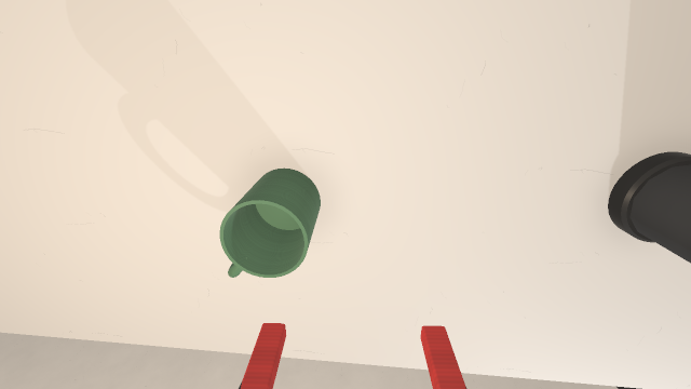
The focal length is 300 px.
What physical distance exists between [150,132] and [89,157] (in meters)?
0.078

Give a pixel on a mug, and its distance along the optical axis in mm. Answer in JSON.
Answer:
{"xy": [270, 228], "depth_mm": 331}

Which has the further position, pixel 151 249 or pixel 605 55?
pixel 151 249

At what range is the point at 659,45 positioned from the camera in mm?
259

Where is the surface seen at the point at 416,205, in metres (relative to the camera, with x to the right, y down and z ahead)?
(0.075, 0.012, 0.325)

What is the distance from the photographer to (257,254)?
28.6 cm

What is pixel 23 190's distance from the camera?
34.0 cm

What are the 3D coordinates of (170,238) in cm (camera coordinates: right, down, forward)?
(-20.4, 5.1, 35.4)

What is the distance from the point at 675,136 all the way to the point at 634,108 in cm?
5.2

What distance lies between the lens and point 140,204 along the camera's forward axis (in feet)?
1.114

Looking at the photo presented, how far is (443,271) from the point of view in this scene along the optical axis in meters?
0.354

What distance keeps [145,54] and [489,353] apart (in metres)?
0.516

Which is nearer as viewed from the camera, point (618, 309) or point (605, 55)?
point (605, 55)

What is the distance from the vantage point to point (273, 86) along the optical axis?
28.6 cm

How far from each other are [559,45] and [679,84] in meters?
0.115

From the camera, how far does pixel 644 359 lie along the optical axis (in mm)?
389

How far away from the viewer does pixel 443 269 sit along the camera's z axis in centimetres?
35.3

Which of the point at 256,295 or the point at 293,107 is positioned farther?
the point at 256,295
